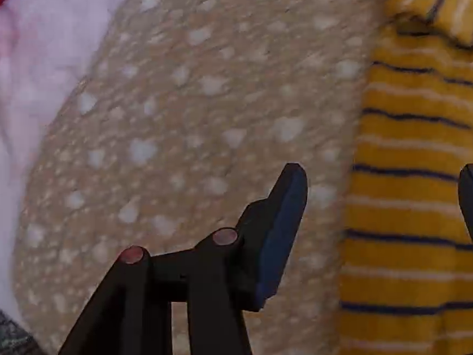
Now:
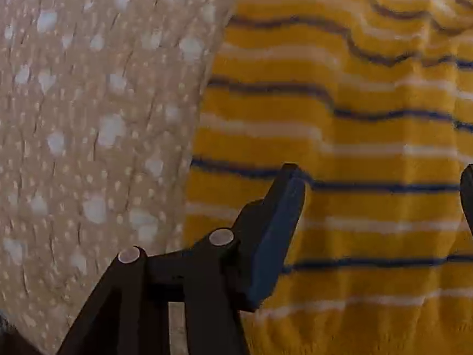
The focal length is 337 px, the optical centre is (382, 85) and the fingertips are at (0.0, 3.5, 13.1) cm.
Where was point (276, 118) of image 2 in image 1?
[415, 264]
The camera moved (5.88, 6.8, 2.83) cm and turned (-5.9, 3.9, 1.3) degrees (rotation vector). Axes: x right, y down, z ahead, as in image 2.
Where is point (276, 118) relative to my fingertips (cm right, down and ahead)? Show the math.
In image 1: (415, 264)
Lens distortion: too large to triangulate
Depth ≈ 15.2 cm
Right of the camera ≈ -5.0 cm
Down from the camera ≈ 1.5 cm
From the fingertips = (right, down, depth) - fingertips = (-5.0, 1.5, 15.2) - (0.0, 3.5, 13.1) = (-5.0, -2.0, 2.1) cm
Is that point where the fingertips would close? no
